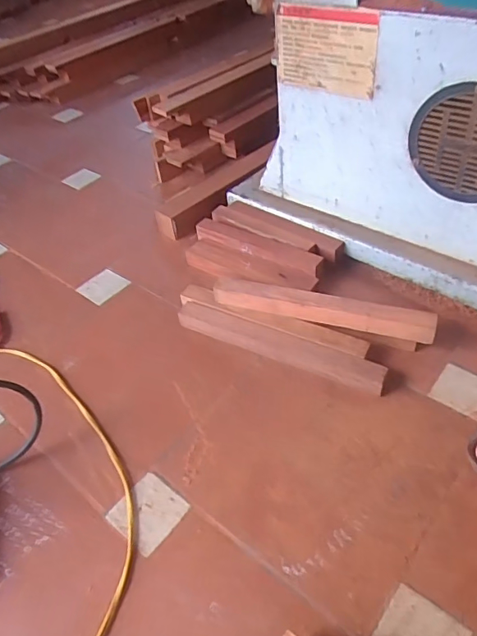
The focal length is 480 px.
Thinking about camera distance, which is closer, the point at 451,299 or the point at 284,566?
the point at 284,566

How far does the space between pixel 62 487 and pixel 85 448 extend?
0.057 metres

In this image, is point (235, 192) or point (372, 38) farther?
point (235, 192)

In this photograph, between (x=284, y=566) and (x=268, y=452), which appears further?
(x=268, y=452)

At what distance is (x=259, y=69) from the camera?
4.025ft

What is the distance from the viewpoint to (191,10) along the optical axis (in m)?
2.475

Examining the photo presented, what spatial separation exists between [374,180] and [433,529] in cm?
52.7

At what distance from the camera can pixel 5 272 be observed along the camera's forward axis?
0.973 m

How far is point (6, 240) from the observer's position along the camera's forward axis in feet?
3.466

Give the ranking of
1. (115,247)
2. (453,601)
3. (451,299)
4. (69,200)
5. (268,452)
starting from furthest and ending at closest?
(69,200) > (115,247) > (451,299) > (268,452) > (453,601)

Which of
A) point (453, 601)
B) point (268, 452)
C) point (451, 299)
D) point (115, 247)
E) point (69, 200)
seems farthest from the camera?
point (69, 200)

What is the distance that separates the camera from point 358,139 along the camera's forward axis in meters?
0.762

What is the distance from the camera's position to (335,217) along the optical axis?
2.907 feet

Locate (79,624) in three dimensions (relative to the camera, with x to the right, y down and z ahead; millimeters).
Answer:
(-166, 320, 516)

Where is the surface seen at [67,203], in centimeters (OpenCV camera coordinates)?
(-41.4, -27.9, 116.9)

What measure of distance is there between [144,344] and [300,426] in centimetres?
29.4

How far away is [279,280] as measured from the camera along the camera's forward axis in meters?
0.840

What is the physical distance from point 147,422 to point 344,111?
56.2cm

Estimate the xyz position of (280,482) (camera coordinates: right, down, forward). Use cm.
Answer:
(5.2, 20.2, 59.7)

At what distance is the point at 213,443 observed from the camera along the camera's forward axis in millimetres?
651

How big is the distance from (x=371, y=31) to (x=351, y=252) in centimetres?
34.2

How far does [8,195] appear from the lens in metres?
1.199

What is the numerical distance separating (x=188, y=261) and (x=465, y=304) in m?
0.492
